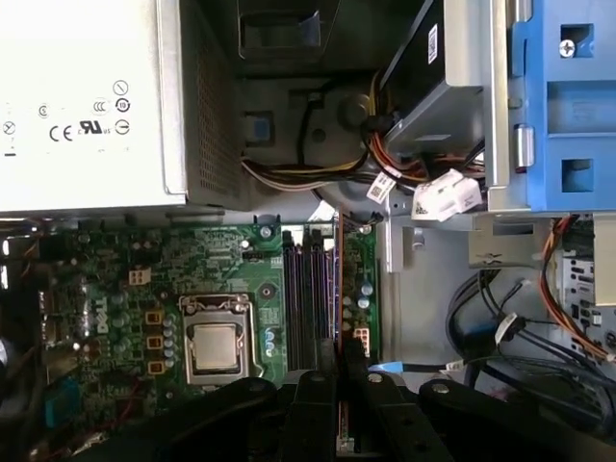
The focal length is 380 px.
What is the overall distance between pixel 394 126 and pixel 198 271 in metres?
0.168

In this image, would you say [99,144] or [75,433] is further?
[75,433]

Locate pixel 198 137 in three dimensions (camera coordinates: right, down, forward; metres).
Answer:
(-0.043, -0.039, 0.150)

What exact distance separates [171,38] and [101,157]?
0.048 meters

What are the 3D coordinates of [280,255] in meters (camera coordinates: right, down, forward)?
(-0.020, 0.015, 0.277)

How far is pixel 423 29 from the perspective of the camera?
0.506 feet

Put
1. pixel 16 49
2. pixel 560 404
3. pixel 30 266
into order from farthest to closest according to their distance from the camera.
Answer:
1. pixel 560 404
2. pixel 30 266
3. pixel 16 49

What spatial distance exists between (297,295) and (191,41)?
0.177 meters

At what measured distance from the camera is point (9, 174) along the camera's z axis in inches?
5.19

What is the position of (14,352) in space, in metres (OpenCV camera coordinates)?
(-0.163, 0.065, 0.209)

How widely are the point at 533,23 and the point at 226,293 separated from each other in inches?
9.11

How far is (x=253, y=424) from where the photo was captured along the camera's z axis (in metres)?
0.104

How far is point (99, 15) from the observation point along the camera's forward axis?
130 mm

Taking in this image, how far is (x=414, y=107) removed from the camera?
17.5 cm

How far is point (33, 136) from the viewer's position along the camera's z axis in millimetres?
131

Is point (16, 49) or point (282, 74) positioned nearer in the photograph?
point (16, 49)

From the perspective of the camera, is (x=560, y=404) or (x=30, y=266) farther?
(x=560, y=404)

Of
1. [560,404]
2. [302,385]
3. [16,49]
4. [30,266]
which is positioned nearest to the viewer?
[302,385]

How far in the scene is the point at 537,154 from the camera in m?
0.126

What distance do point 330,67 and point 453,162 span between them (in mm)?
111

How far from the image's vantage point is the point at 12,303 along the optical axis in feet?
0.676

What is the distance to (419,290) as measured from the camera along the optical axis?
297 mm

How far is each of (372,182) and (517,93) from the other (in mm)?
143
